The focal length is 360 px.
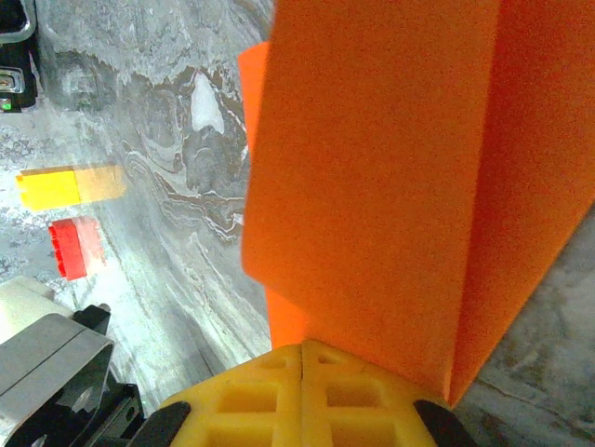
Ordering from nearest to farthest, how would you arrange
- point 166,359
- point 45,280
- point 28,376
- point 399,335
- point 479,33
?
point 479,33, point 399,335, point 28,376, point 166,359, point 45,280

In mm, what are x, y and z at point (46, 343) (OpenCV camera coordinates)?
(-74, 35, 106)

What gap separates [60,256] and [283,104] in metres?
0.417

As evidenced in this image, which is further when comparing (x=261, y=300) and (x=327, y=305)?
(x=261, y=300)

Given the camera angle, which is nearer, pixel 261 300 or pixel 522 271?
pixel 522 271

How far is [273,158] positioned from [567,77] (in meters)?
0.060

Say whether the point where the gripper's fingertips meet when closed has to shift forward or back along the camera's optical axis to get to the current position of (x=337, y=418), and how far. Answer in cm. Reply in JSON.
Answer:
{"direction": "back", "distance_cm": 3.5}

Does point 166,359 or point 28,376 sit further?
point 166,359

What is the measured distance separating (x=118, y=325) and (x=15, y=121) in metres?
0.396

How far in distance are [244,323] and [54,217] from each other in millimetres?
579

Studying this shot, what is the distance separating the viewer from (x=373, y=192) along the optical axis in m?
0.068

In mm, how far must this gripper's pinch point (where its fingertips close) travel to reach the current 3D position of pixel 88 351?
67

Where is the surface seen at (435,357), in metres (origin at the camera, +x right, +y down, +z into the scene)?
(0.024, 0.024, 0.064)

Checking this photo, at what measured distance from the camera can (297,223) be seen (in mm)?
87

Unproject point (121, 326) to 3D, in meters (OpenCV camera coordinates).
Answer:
(-0.155, 0.089, 0.314)

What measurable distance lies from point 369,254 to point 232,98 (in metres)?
0.059

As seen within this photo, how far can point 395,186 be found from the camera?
0.064m

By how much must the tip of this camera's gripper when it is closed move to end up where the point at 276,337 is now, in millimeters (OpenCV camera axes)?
(-7, -3, 12)

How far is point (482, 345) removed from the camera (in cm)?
5.8

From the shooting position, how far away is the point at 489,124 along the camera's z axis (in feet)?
0.166

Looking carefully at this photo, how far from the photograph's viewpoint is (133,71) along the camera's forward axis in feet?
0.506

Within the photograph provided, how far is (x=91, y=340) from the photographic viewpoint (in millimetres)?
113

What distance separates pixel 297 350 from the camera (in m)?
0.085

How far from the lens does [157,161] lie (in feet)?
0.509

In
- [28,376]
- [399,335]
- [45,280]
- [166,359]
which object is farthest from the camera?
[45,280]

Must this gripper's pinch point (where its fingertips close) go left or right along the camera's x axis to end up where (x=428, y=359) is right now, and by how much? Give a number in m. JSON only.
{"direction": "right", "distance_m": 0.022}
